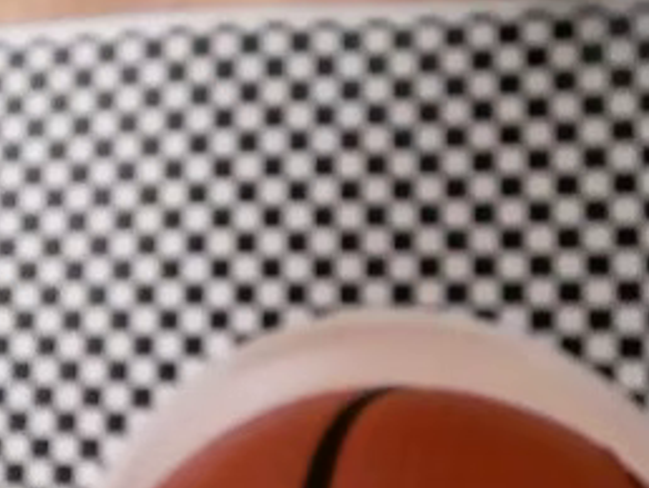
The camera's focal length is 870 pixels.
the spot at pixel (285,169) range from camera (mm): 221
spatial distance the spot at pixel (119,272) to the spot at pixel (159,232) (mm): 15
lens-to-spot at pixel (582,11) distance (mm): 222
